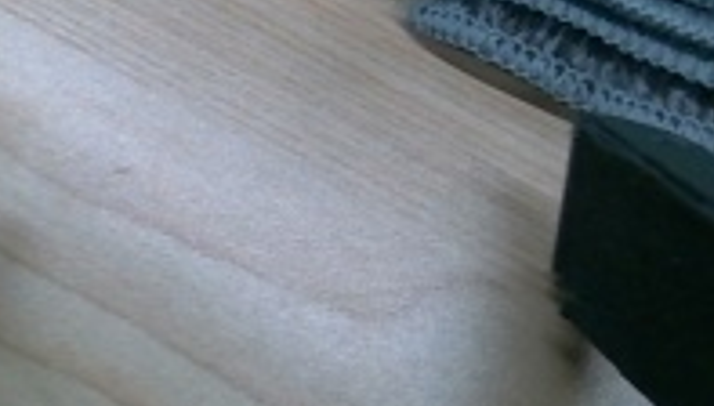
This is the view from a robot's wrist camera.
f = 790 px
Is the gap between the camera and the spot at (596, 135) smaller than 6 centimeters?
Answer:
nope
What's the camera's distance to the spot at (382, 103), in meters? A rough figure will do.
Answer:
Close to 0.12 meters.
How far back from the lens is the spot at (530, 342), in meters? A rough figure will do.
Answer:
About 0.11 meters from the camera.
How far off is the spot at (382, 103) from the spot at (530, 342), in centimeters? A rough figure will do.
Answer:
Straight line: 4 centimeters.
